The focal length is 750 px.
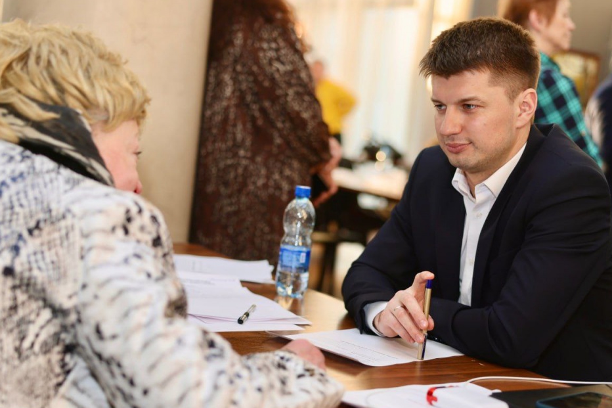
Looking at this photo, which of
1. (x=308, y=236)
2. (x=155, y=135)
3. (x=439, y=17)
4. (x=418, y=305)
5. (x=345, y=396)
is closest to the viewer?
(x=345, y=396)

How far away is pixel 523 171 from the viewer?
180 cm

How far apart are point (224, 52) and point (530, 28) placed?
138 cm

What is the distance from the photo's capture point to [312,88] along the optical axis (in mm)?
2942

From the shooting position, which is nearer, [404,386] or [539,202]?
[404,386]

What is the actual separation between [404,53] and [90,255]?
341 inches

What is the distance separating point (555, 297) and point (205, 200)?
1.68m

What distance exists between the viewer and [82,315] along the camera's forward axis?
927 millimetres

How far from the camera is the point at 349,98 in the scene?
7525 mm

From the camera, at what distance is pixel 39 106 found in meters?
1.04

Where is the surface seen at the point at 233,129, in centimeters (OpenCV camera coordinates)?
(-28, -29, 293)

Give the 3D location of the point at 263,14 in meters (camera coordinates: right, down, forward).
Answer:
(-0.16, -0.71, 2.86)

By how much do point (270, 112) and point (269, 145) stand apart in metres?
0.13

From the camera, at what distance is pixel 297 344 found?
1.25 meters

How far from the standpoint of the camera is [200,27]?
292 centimetres

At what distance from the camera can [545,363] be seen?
5.70 feet

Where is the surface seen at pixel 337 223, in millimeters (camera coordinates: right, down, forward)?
(247, 147, 5837)

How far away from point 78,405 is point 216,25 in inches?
88.8

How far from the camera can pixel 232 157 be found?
2.93 meters

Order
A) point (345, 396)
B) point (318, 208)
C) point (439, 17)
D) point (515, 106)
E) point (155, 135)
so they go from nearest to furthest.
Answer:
point (345, 396), point (515, 106), point (155, 135), point (318, 208), point (439, 17)

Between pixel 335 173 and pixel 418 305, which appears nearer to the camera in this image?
pixel 418 305

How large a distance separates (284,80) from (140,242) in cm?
195

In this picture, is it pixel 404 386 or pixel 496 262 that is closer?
pixel 404 386
